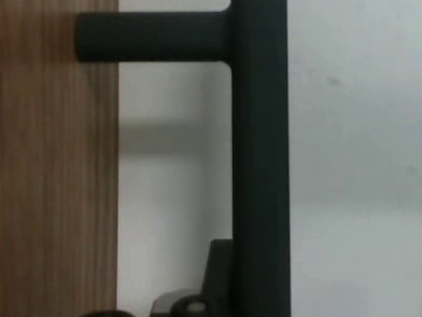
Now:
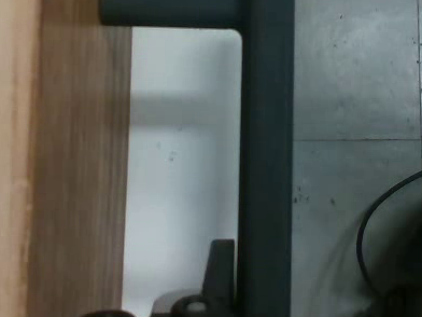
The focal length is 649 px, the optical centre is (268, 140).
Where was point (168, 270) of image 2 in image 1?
out of view
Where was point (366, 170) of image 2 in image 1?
out of view
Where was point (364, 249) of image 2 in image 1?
out of view
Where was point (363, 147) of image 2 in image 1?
out of view
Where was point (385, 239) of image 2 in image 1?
out of view
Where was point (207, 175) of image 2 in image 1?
out of view
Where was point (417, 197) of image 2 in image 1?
out of view
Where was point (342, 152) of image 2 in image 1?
out of view
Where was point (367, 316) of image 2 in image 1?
out of view
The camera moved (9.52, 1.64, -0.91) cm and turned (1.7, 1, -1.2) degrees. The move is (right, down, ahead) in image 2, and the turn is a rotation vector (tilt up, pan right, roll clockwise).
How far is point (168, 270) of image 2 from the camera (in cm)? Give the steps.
Match in image 1: out of view, so can't triangulate
Depth ≈ 25.7 cm
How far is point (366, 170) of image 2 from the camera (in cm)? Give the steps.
Match in image 1: out of view, so can't triangulate
Depth ≈ 85.8 cm
